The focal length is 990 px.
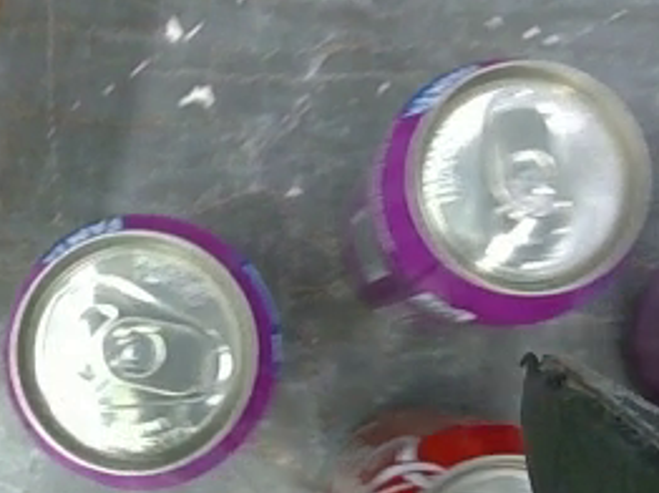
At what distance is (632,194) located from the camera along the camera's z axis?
0.751 ft

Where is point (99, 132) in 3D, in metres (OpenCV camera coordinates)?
(-0.079, -0.039, 0.330)

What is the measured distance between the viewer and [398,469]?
0.225 metres

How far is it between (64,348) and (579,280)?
11.5 centimetres

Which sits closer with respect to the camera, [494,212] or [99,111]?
[494,212]

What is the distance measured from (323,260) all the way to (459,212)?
0.374 feet

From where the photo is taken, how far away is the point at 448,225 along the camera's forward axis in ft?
0.734

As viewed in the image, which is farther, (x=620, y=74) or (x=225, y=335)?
(x=620, y=74)

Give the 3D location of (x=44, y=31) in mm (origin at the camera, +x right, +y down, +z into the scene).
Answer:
(-98, -74, 332)

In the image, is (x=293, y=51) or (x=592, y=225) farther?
(x=293, y=51)

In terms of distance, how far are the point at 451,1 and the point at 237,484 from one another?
181 mm

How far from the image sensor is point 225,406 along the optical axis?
21.4 centimetres

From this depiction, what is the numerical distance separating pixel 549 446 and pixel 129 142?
225 millimetres

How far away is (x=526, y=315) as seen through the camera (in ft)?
0.765

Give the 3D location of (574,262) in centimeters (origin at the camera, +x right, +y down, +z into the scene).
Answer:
(5.4, 0.4, 22.5)

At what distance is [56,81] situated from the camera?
0.331m

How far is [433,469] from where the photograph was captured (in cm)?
22.0

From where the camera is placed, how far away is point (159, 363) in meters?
0.213

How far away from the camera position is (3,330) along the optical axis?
32.0cm

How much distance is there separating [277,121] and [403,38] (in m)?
0.052

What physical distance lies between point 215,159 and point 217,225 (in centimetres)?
2.2
